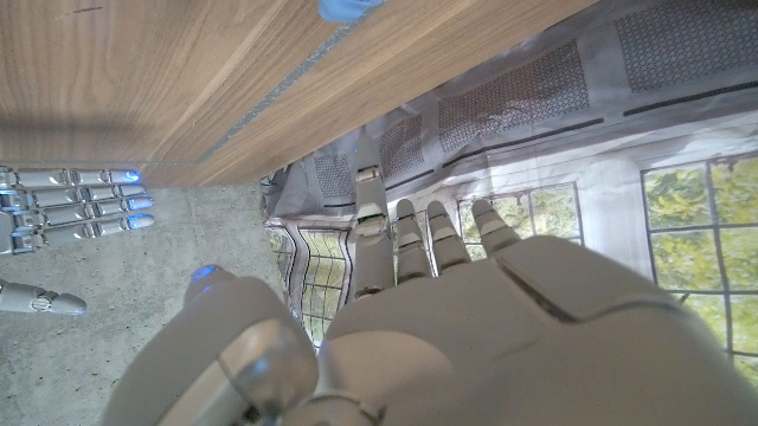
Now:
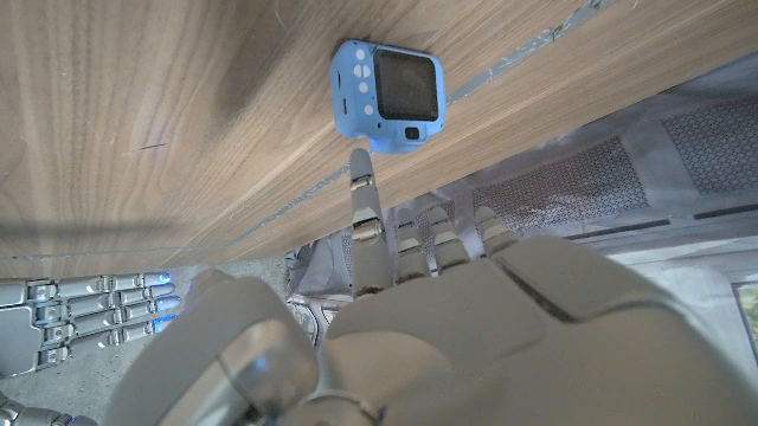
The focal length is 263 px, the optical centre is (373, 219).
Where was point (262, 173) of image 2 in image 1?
[217, 62]
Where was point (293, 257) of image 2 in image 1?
[267, 183]
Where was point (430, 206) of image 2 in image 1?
[399, 121]
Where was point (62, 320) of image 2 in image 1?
[30, 209]
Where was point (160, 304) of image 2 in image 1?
[132, 203]
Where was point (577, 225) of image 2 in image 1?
[527, 128]
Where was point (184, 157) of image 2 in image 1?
[127, 31]
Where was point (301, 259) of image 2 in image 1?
[276, 185]
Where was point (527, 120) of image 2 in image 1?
[489, 15]
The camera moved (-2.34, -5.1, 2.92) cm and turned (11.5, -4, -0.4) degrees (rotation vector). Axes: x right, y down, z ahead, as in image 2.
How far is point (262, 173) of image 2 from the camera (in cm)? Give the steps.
In image 1: (217, 62)
Lens distortion: small, but non-square pixels can throw off triangulation
Estimated depth ≈ 31.0 cm
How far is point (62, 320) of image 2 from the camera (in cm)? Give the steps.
In image 1: (30, 209)
Lens distortion: small, but non-square pixels can throw off triangulation
Estimated depth ≈ 28.0 cm
